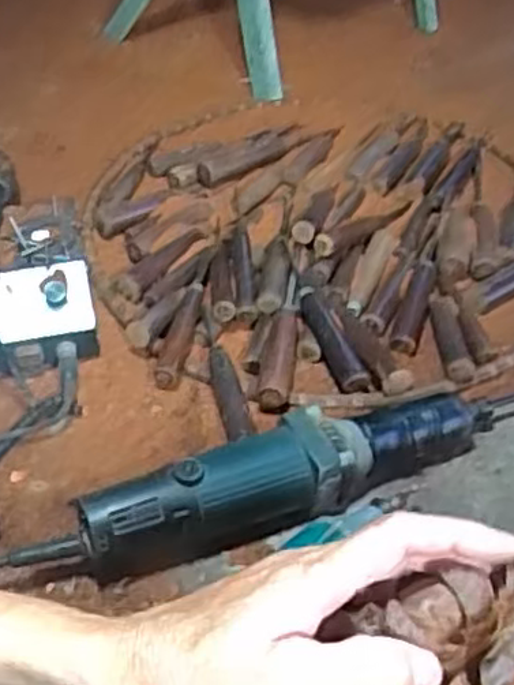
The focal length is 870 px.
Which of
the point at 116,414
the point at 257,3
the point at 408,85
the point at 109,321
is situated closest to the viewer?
the point at 116,414

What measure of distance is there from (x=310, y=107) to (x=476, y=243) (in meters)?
0.320

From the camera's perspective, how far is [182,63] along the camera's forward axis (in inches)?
50.34

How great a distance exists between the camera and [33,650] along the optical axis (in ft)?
1.107

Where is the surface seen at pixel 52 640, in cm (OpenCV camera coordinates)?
(-8.2, 11.9, 33.9)

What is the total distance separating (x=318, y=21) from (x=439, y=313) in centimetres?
69.1

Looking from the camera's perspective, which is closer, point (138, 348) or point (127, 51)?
point (138, 348)

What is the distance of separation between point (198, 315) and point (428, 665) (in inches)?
21.40

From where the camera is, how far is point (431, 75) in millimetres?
1245

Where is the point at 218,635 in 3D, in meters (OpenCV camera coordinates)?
(-0.015, 0.109, 0.325)

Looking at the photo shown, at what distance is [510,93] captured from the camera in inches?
47.93

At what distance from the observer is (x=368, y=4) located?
1393 mm

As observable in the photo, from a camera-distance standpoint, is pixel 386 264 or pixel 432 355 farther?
pixel 386 264

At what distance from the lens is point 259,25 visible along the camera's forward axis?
1.094m

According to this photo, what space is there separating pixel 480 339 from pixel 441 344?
0.118ft

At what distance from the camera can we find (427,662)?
1.074 feet

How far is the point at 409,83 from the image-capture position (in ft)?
3.997

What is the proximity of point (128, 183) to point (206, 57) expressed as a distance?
0.340 m

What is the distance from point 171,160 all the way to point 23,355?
0.368 m

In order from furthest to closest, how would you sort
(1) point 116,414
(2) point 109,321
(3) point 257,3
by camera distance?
(3) point 257,3 → (2) point 109,321 → (1) point 116,414

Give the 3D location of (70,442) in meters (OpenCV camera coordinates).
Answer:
(-0.166, 0.089, 0.757)

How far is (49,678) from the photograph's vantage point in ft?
1.095

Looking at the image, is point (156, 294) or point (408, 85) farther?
point (408, 85)
